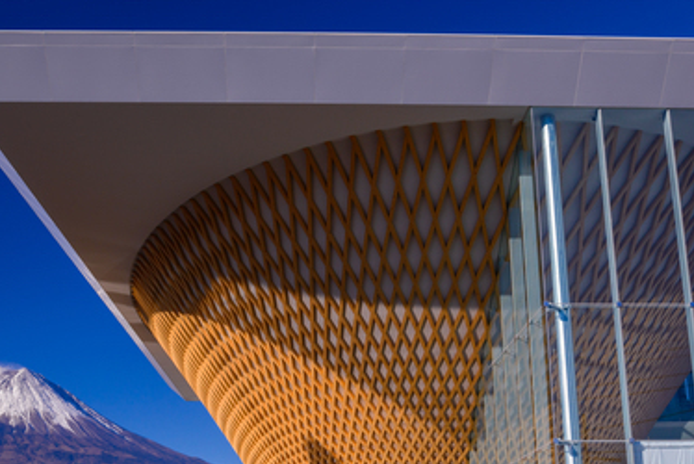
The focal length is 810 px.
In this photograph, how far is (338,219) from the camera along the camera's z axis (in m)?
20.1

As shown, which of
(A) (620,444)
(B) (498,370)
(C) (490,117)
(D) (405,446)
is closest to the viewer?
(A) (620,444)

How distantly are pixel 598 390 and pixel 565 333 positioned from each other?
1.18 metres

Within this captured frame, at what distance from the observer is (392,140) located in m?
17.9

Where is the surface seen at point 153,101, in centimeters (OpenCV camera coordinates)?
(-372, -250, 1557)

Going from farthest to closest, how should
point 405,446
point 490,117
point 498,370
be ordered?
point 405,446 → point 498,370 → point 490,117

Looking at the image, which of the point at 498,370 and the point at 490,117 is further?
the point at 498,370

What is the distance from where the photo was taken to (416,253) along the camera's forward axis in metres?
20.5

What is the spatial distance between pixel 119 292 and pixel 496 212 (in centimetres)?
1690

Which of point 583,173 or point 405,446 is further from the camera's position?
point 405,446

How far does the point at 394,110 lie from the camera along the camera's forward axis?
16175mm

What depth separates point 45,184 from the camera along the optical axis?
1948cm

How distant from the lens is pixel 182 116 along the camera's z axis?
16.2m

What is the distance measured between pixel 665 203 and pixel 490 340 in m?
6.76

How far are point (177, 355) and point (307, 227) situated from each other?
12.9 m

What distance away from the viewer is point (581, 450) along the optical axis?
13590 mm

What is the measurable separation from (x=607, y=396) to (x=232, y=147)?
9.45m

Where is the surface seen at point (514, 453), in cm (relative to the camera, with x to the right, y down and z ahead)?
(359, 475, 1717)

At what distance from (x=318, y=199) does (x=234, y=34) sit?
18.2ft

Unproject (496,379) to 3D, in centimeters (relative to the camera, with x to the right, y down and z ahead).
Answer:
(372, 368, 2006)

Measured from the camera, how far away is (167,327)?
29.2 meters

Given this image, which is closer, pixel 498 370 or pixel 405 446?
pixel 498 370

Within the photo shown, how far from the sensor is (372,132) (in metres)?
17.8
